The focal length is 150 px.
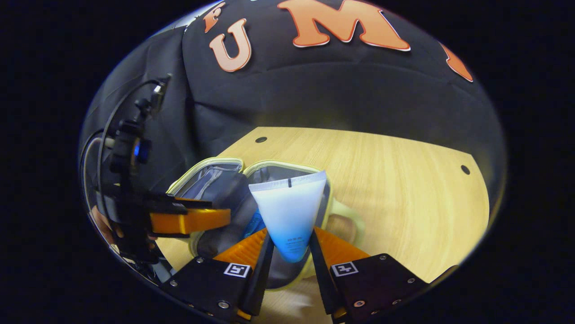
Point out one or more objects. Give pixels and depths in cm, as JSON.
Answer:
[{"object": "suitcase", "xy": [343, 209], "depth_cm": 23.6}, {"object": "white-and-blue tube", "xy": [289, 211], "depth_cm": 9.2}]

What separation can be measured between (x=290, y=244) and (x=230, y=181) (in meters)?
0.235

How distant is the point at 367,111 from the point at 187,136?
0.929 metres

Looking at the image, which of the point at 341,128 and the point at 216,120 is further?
the point at 216,120

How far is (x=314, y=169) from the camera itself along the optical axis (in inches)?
11.64

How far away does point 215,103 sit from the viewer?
2.150 feet

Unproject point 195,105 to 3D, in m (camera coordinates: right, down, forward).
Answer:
(-0.602, -0.433, 0.696)

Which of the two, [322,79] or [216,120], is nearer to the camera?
[322,79]

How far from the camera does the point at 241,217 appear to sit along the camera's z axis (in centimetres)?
27.3

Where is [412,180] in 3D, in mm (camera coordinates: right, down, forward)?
(321, 44, 280)

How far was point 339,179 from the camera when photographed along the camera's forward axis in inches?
13.78

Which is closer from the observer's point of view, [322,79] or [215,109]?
[322,79]

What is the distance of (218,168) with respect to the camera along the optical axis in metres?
0.406

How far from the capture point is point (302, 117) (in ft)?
1.805

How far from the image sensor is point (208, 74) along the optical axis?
20.18 inches

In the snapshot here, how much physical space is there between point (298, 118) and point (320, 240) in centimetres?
53.9

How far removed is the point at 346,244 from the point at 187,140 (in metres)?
0.938

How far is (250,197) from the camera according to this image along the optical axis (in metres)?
0.318
